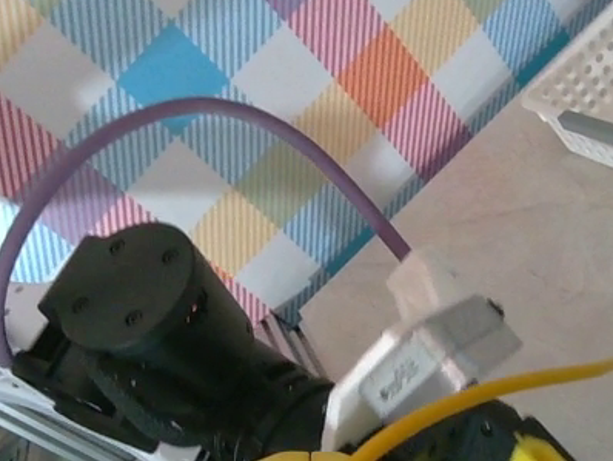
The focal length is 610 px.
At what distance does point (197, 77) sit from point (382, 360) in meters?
0.533

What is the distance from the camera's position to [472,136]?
80.4 cm

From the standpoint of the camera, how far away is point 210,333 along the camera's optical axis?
0.740 ft

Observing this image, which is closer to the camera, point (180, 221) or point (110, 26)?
point (110, 26)

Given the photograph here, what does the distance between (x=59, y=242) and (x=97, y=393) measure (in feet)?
1.448

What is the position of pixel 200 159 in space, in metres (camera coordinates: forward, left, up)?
(0.702, 0.122, 0.081)

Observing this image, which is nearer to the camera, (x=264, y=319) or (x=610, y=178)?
(x=610, y=178)

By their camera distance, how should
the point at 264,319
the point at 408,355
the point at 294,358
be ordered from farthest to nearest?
the point at 264,319, the point at 294,358, the point at 408,355

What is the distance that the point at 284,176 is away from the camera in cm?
74.1

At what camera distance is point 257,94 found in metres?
0.696

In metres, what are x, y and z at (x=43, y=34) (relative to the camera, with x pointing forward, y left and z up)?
(0.611, 0.264, 0.196)

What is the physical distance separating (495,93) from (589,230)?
31.3cm

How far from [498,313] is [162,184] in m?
0.551

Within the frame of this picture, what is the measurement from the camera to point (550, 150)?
0.631 meters

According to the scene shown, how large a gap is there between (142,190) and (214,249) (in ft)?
0.377

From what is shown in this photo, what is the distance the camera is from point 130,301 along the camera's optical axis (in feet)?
0.715

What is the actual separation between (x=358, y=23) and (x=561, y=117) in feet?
0.909

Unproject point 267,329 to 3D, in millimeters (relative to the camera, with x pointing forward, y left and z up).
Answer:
(783, 51, -129)

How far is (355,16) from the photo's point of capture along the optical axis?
69.7cm

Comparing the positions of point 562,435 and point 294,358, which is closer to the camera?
point 562,435

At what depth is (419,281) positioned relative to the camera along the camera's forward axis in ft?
0.687

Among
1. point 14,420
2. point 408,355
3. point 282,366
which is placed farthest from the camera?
point 14,420

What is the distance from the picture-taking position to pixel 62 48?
62.0 cm
